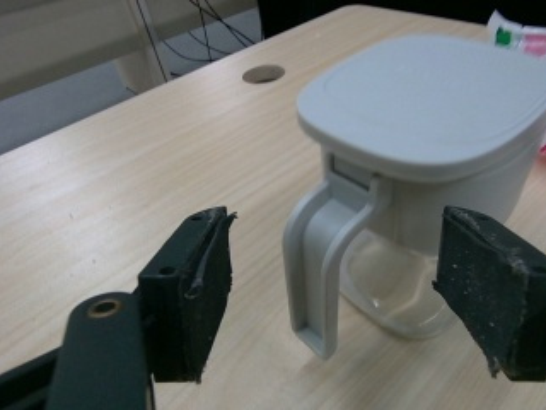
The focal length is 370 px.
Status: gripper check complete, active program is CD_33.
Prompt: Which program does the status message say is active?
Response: The active program is CD_33.

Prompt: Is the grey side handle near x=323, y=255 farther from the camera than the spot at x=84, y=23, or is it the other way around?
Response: The spot at x=84, y=23

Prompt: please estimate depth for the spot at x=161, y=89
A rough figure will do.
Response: Roughly 43 cm

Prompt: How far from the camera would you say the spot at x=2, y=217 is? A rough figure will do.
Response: Roughly 30 cm

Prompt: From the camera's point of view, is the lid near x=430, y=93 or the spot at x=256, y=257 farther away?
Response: The spot at x=256, y=257

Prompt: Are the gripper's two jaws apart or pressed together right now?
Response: They're apart.

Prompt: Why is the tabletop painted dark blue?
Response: It isn't; it's light wood-coloured.

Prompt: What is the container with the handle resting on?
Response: The table.

